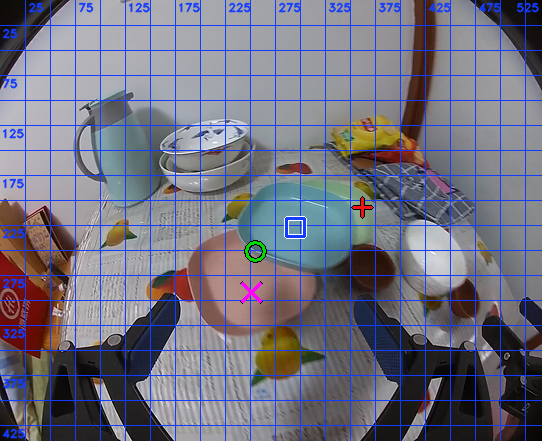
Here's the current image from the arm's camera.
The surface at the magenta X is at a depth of 9.9 inches.
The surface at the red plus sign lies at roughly 13.2 inches from the camera.
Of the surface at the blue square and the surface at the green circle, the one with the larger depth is the surface at the blue square.
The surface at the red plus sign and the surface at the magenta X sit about 9.3 inches from each other.
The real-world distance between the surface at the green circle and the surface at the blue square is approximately 3.0 inches.
